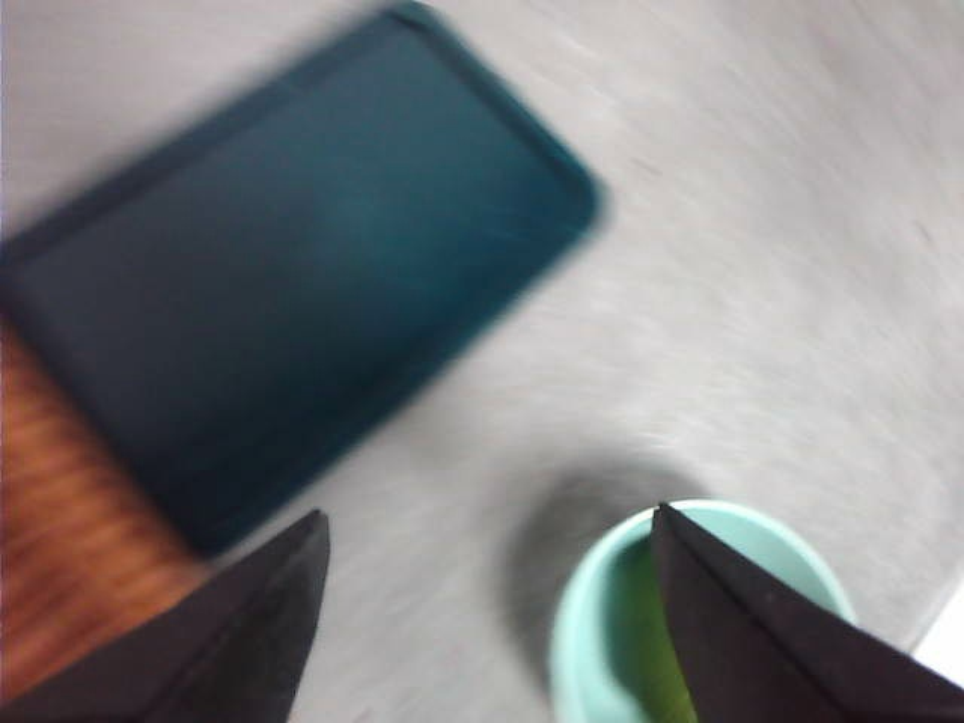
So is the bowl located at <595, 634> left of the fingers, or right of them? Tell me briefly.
I'd say right.
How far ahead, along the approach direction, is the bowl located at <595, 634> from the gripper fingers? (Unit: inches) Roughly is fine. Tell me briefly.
5 in in the pointing direction.
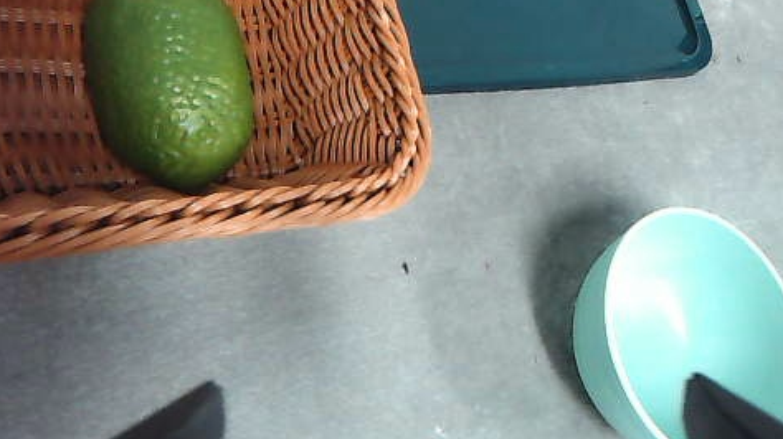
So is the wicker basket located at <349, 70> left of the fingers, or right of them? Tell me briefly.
I'd say left.
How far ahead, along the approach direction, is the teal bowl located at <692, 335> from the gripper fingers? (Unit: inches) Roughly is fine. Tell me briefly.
10 in in the pointing direction.
